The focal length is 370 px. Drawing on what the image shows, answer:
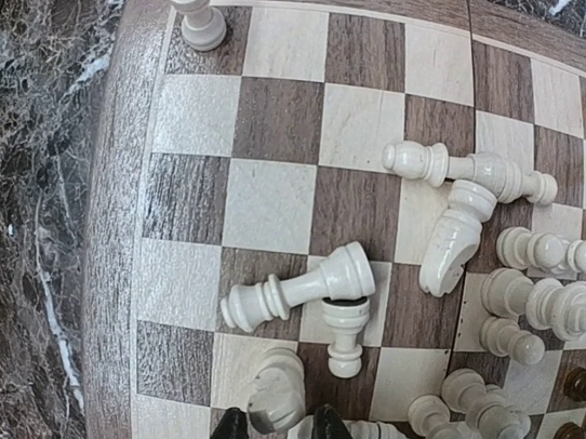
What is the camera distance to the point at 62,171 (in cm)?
14.9

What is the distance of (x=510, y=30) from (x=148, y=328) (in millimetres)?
190

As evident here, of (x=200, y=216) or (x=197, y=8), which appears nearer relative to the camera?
(x=197, y=8)

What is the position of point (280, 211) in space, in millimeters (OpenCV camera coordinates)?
(-4, -3, 125)

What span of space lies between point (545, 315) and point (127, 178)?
5.70 inches

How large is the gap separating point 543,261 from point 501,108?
0.062m

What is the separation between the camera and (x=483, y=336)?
12.1cm

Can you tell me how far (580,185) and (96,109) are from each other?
21.7 cm

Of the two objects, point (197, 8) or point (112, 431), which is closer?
point (197, 8)

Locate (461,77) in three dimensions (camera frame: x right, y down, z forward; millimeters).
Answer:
(65, -55, 127)

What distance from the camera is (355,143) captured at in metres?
0.126

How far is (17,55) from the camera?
149mm

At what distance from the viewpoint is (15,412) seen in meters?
0.146

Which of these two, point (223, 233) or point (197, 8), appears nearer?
point (197, 8)

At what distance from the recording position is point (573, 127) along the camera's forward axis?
0.415ft

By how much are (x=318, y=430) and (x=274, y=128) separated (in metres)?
0.096

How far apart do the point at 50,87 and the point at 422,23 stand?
17.3 centimetres

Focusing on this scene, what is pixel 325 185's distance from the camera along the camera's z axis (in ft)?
0.412

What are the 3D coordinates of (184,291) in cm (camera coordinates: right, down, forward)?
(-3.8, 2.5, 12.5)

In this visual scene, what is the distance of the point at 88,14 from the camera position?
15.0cm

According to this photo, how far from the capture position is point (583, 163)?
0.126 m
